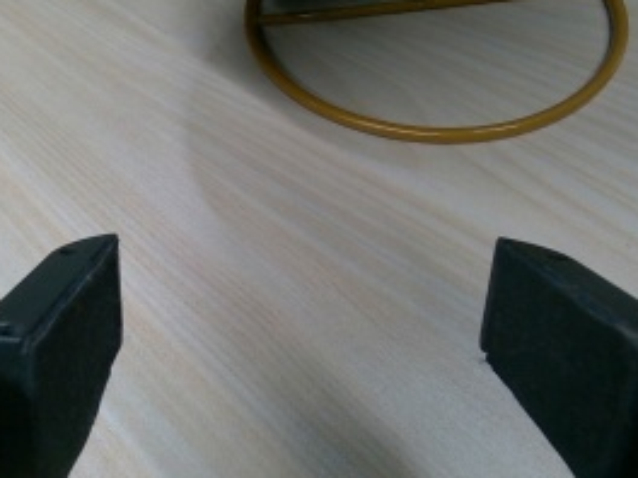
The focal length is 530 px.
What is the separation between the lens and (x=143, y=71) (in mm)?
217

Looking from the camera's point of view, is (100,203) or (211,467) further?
(100,203)

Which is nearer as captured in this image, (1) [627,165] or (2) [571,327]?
(2) [571,327]

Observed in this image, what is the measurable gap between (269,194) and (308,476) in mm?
92

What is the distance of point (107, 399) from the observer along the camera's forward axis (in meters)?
0.146

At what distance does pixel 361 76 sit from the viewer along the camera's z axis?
8.50 inches

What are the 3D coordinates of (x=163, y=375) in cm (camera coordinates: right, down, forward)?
(-4.6, 4.0, 15.0)

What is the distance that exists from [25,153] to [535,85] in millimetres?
201

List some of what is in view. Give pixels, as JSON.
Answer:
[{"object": "gold wire stand", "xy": [438, 39]}]

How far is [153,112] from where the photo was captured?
0.672 feet

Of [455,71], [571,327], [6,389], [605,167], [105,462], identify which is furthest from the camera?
[455,71]

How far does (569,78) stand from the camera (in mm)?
216

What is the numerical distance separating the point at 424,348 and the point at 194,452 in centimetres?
7.1

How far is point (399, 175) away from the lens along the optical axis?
191mm

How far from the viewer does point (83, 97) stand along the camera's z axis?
0.209m

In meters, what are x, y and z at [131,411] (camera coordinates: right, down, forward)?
(-0.053, 0.049, 0.144)

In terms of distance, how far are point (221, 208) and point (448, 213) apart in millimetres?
77

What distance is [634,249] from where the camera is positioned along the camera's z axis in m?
0.177
